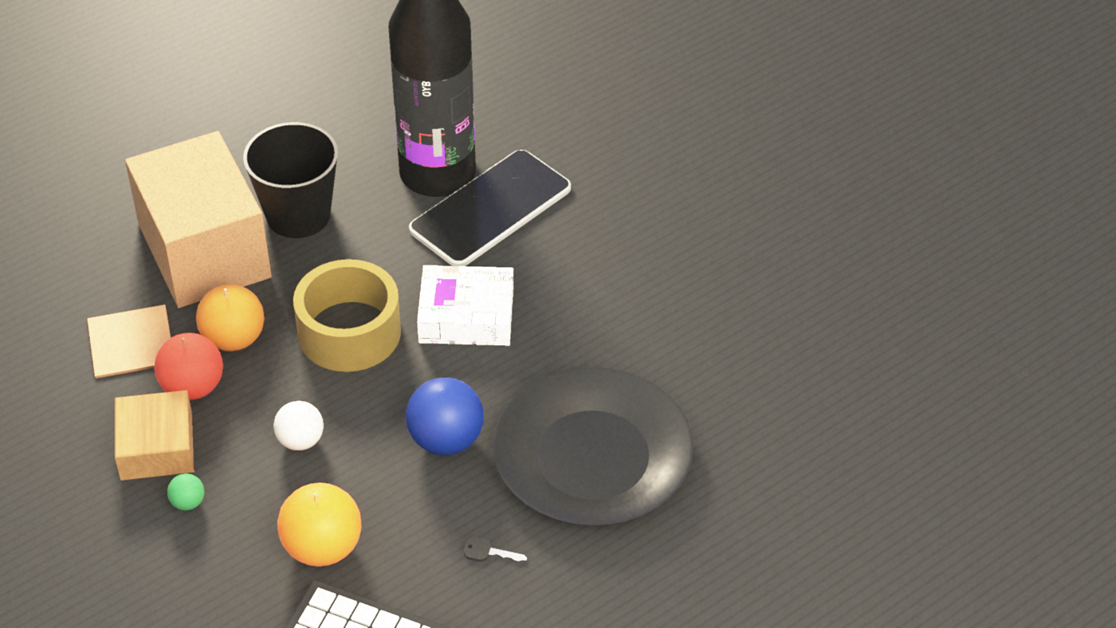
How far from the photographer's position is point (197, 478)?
175.4 centimetres

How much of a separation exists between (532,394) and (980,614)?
430mm

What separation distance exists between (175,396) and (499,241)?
0.36 m

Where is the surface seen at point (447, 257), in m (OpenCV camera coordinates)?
(-0.105, -0.053, 1.951)

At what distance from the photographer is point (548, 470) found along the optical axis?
1.79 m

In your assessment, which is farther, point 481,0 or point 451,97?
point 481,0

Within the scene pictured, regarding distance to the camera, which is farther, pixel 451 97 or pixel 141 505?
pixel 451 97

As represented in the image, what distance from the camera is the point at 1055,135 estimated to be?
2078 millimetres

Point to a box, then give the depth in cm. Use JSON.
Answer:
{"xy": [465, 305], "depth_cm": 188.0}

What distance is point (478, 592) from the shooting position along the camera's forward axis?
170.7 cm

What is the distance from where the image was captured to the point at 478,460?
70.83 inches

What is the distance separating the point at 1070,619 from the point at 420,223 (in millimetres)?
709

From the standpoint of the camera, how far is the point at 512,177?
2.02m

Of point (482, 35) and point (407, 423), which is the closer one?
point (407, 423)

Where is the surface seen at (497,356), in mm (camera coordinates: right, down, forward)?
(-55, 39, 1879)

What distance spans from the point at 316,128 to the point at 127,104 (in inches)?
10.07

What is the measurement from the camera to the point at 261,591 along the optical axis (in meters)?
1.71

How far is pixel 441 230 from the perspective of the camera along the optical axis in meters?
1.97
